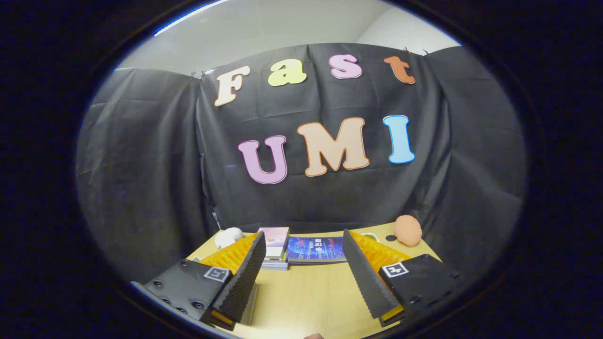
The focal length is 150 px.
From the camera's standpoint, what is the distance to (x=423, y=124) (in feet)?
2.214

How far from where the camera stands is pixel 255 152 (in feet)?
2.858

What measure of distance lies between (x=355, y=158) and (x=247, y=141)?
2.076ft

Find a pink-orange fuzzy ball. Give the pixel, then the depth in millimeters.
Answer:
(408, 230), 496 millimeters

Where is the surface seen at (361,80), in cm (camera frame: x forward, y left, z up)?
(69.8, -32.6, 64.2)

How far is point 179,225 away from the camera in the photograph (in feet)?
2.202

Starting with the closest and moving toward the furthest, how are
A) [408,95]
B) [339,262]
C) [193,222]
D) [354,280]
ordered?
[354,280] < [339,262] < [408,95] < [193,222]

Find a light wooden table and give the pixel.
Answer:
(306, 296)

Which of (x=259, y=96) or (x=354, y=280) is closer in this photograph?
(x=354, y=280)

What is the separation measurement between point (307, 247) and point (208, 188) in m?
0.837

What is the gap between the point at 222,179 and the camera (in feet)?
3.072

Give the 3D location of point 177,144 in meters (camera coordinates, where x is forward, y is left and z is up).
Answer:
(0.727, 0.826, 0.233)

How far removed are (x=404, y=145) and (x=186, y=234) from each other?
147.5 cm

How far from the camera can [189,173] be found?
82.6 cm

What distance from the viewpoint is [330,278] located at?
0.426 meters

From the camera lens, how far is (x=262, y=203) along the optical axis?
3.055 feet

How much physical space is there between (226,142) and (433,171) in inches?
52.12

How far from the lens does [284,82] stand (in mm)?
753

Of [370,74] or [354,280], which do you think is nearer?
[354,280]

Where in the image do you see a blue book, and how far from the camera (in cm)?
[314,249], 54.9 cm
